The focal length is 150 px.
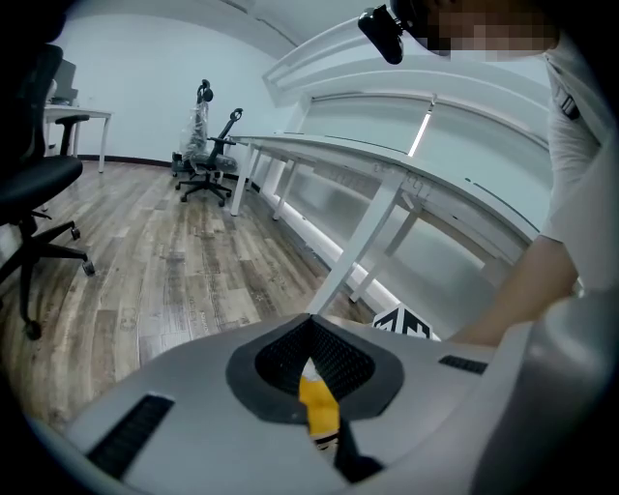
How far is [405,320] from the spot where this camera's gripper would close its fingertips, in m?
0.11

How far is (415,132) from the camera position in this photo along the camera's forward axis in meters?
0.88

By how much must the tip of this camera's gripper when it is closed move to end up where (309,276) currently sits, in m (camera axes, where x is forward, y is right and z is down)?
(0.908, -0.010, 0.173)

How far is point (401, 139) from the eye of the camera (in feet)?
3.19

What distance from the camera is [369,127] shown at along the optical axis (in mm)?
1169

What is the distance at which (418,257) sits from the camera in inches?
37.14

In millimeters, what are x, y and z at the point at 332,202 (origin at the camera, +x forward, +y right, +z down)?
(1520, 245, -445)

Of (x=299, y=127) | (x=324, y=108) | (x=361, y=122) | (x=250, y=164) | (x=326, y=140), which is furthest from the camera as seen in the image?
(x=250, y=164)

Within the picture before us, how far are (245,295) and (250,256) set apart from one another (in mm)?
325

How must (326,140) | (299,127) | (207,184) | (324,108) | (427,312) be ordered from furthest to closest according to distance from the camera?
(299,127), (324,108), (207,184), (427,312), (326,140)

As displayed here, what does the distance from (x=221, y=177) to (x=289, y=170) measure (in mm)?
1057

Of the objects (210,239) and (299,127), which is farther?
(299,127)

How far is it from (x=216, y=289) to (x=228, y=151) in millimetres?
2183

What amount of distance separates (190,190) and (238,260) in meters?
0.99

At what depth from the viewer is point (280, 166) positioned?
218.7 centimetres

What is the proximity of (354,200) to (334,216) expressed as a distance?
0.27 meters

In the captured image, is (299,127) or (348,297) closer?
(348,297)

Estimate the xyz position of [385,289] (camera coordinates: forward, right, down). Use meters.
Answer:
(1.108, 0.633, 0.379)

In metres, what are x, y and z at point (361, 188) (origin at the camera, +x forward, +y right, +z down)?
(0.788, 0.300, -0.324)

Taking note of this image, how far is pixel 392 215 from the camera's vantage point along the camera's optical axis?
1.08m

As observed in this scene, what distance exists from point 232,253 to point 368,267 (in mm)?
1089

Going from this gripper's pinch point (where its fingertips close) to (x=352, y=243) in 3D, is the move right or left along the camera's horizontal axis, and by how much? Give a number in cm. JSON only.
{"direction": "right", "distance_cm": 12.0}

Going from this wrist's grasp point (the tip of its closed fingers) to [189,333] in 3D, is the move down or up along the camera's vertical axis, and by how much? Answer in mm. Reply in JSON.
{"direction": "down", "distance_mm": 271}

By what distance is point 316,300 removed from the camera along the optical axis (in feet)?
1.73

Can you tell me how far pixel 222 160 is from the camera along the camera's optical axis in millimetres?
1166

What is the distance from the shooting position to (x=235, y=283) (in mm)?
691

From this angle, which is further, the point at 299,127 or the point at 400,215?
the point at 299,127
